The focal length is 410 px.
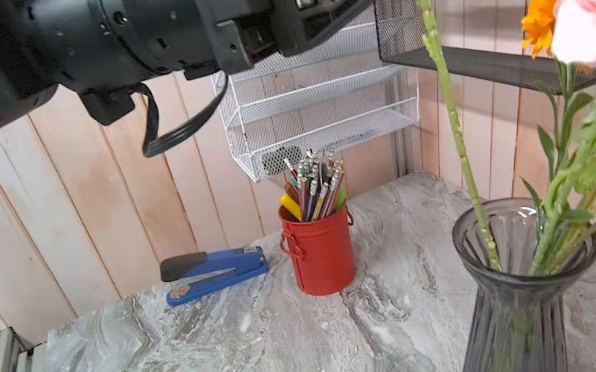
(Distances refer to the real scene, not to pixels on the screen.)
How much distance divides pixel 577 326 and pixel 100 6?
1.711 ft

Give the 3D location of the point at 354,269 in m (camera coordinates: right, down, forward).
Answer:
(0.087, 0.117, 0.608)

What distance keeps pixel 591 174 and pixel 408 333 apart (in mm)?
321

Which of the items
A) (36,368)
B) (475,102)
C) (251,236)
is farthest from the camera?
(251,236)

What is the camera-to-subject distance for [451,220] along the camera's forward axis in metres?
0.678

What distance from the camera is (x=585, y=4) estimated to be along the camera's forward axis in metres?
0.131

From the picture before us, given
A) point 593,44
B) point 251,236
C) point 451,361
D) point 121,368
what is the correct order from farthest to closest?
1. point 251,236
2. point 121,368
3. point 451,361
4. point 593,44

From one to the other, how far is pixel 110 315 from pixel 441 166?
0.620m

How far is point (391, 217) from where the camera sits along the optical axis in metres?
0.732

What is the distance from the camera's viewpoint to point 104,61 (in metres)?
0.222

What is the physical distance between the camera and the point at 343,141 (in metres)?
0.716

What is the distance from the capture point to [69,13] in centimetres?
21.4

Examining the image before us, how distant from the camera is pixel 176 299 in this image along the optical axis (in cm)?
66.6

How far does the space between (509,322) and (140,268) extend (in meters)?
0.667

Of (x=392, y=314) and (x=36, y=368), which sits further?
(x=36, y=368)

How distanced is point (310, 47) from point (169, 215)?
2.090 ft

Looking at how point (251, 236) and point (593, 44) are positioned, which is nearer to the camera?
point (593, 44)

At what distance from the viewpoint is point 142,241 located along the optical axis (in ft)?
2.520

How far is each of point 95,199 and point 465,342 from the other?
588 mm

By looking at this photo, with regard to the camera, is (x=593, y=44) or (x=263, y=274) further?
(x=263, y=274)

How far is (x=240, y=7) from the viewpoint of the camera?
16.9cm

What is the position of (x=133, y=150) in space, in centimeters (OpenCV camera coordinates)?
(-24.6, -4.9, 71.9)

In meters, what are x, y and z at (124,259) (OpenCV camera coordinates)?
(-0.278, 0.118, 0.764)
